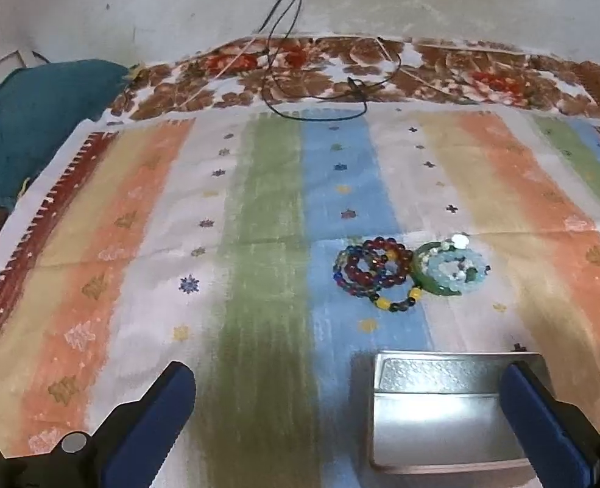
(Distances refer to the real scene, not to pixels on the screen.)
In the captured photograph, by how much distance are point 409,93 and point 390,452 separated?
757mm

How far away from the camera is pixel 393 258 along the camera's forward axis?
1.381 feet

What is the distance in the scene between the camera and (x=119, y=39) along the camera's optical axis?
0.90 meters

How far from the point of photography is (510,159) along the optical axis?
583mm

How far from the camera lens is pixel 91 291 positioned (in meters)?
0.41

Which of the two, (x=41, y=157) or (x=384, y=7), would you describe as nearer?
(x=41, y=157)

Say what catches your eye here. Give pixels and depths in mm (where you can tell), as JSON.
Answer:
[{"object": "striped cloth", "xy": [243, 323], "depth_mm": 367}, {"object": "tin", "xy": [444, 423], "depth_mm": 269}, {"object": "bracelets", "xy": [405, 271]}]

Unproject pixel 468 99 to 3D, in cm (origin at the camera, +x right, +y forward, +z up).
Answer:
(38.7, 77.3, 34.8)

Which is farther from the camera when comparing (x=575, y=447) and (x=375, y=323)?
(x=375, y=323)

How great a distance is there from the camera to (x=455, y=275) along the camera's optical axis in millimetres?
394

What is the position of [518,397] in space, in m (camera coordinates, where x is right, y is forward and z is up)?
(0.062, 0.087, -0.044)

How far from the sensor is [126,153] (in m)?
0.67

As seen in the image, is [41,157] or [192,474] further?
[41,157]

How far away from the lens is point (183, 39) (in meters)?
0.92

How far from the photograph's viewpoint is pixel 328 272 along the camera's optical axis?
415mm

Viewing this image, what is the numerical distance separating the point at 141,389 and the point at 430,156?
1.757ft

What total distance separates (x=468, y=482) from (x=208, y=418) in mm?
214

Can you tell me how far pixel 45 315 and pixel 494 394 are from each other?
505 mm
